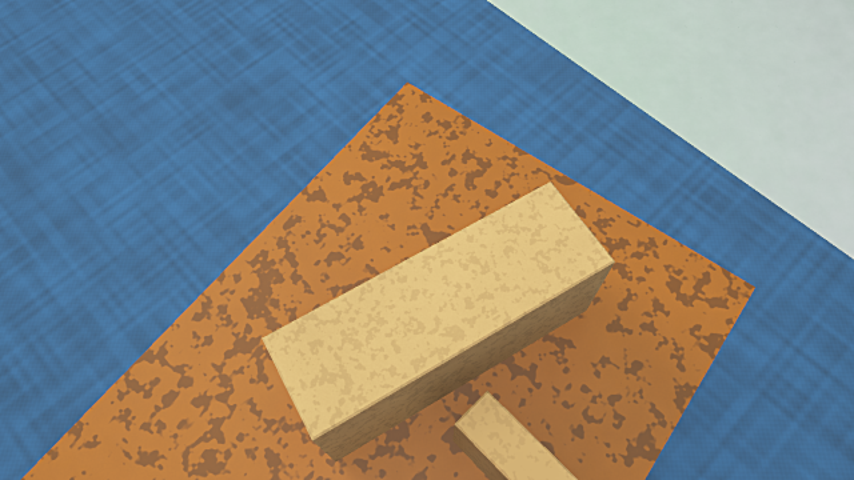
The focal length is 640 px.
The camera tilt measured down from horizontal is 64 deg.
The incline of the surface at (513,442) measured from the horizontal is 0 deg.
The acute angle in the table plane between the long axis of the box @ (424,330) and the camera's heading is 62 deg.
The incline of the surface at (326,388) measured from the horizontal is 0 deg.
